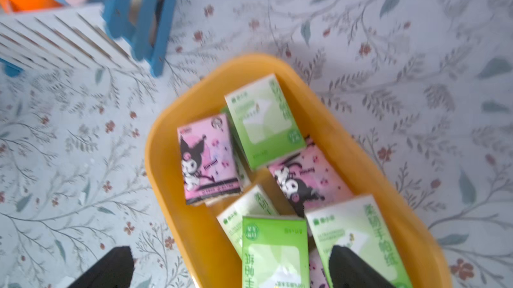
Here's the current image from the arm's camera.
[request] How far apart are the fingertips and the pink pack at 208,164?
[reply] 10.9 centimetres
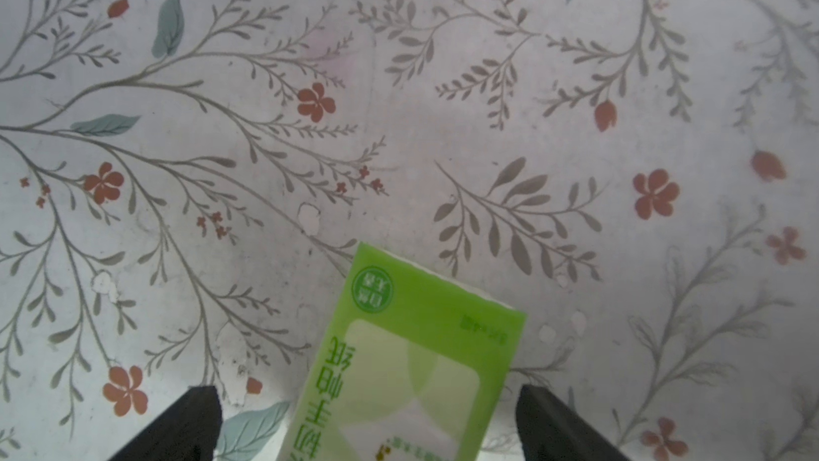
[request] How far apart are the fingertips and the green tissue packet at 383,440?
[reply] 1.1 centimetres
